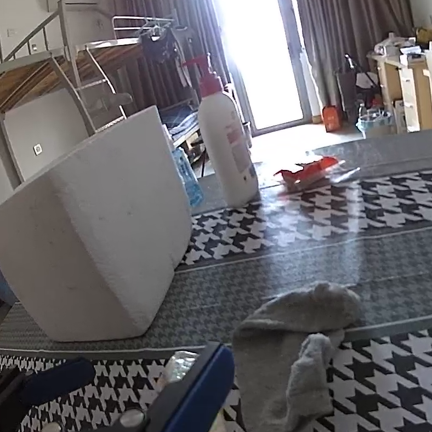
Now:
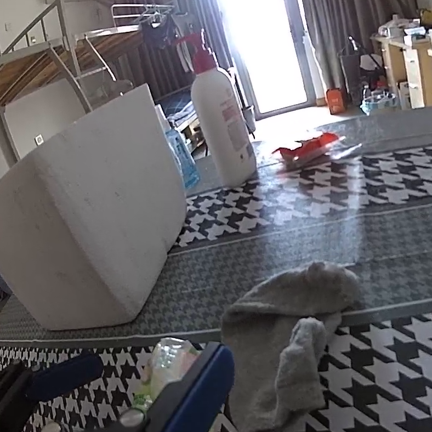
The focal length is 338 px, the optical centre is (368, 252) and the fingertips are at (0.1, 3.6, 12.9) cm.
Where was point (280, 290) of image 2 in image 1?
[288, 308]
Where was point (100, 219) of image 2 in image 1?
[113, 237]
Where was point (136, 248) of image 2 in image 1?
[146, 265]
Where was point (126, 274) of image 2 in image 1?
[137, 290]
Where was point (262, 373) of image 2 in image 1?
[272, 383]
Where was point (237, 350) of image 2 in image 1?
[246, 361]
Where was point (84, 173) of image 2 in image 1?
[98, 192]
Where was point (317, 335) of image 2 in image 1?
[325, 349]
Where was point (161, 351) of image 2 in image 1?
[176, 364]
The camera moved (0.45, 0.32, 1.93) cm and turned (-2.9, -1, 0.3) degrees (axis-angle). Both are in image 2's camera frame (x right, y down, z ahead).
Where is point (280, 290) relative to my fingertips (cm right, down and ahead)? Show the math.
Match in image 1: (288, 308)
Lens distortion: small
Corrected for the turn = (288, 308) rotated by (2.9, 1, -0.3) degrees = (295, 291)
Parallax in x = 295 - 280 = 15 px
Pixels from centre = 295 - 368 = -73 px
Depth = (focal length × move right - pixels from centre × move ahead) / parallax = (338 × 0.45 - (-73) × 1.93) / 15 = (152.1 - (-140.89)) / 15 = 292.99 / 15 = 19.5 cm
Right of the camera ≈ -5.2 cm
Down from the camera ≈ 2.3 cm
From the fingertips = (right, down, depth) - fingertips = (-5.2, 2.3, 19.5) - (0.1, 3.6, 12.9) = (-5.3, -1.3, 6.6) cm
Would closing now pinch that exact spot? no
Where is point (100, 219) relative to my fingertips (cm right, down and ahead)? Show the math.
Match in image 1: (113, 237)
Lens distortion: too large to triangulate
Depth ≈ 19.3 cm
Right of the camera ≈ -20.2 cm
Down from the camera ≈ -2.5 cm
From the fingertips = (right, down, depth) - fingertips = (-20.2, -2.5, 19.3) - (0.1, 3.6, 12.9) = (-20.3, -6.1, 6.4) cm
Would closing now pinch that exact spot? no
